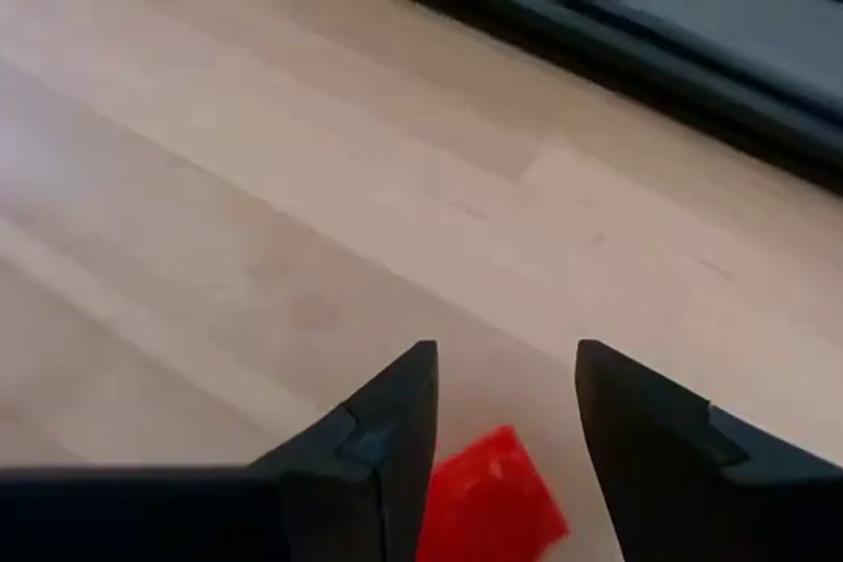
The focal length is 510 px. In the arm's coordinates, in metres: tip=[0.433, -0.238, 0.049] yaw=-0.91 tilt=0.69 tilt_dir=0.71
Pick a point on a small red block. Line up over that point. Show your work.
Small red block: at (494, 522)
Spot straight below the gripper: (503, 394)
Offset right in the image ≈ -0.004 m
Offset up in the image ≈ -0.035 m
Image right, in the arm's axes = (cos(yaw), sin(yaw)) = (cos(-0.91), sin(-0.91)) = (0.614, -0.790)
Image up, in the arm's axes = (-sin(yaw), cos(yaw)) = (0.790, 0.614)
Move = offset right * image right + offset up * image up = -0.004 * (0.614, -0.790) + (-0.035) * (0.790, 0.614) = (-0.030, -0.018) m
Target = tip + move = (0.433, -0.238) + (-0.030, -0.018) = (0.403, -0.256) m
Length of the move = sqrt((-0.030)^2 + (-0.018)^2) = 0.035 m
Lined up before the move (within 0.02 m)? 0.035 >= 0.02, so no
